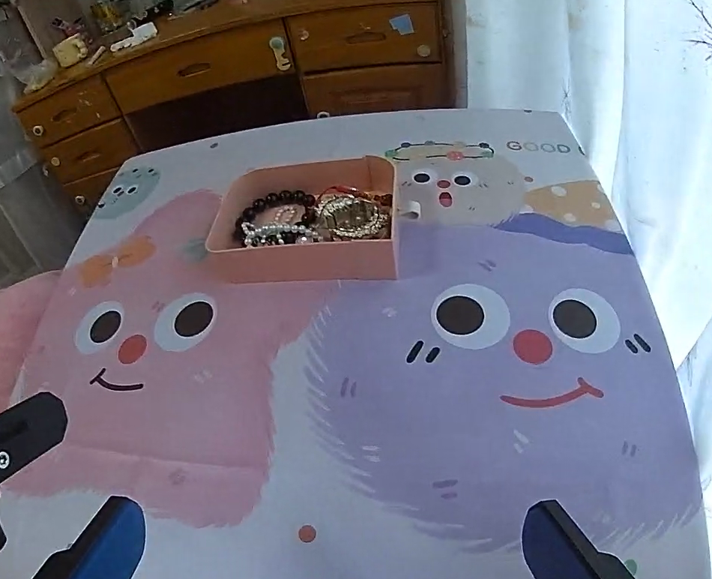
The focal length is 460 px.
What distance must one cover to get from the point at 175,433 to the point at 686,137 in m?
0.493

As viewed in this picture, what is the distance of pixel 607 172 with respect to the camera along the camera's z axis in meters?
0.457

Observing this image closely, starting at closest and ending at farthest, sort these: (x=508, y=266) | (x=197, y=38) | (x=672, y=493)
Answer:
(x=672, y=493) < (x=508, y=266) < (x=197, y=38)

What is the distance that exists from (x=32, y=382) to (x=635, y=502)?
0.587 m

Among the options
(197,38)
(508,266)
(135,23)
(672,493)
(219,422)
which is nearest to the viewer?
(672,493)

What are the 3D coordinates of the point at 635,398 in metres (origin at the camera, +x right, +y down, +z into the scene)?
(0.226, 0.076, 0.312)

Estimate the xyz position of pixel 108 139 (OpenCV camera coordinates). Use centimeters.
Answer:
(-69.6, -46.7, 114.5)

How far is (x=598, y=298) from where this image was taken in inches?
14.87

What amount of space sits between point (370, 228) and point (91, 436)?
32.6cm

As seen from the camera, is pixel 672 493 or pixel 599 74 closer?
pixel 672 493

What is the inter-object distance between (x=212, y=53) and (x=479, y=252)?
900mm

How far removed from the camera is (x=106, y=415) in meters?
0.369

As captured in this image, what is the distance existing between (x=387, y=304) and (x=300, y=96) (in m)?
0.900

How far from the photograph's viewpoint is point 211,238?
0.431m

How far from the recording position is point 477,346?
0.363m

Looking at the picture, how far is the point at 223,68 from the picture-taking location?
1013 mm

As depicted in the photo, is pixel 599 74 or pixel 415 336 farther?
pixel 599 74

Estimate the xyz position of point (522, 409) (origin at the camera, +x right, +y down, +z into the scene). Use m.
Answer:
(0.127, 0.086, 0.322)

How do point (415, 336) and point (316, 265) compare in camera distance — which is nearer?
point (415, 336)

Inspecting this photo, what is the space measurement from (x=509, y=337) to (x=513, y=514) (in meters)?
0.145

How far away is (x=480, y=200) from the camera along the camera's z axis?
475 mm

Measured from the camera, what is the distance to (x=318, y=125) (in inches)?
24.47

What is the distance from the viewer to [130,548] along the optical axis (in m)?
0.088
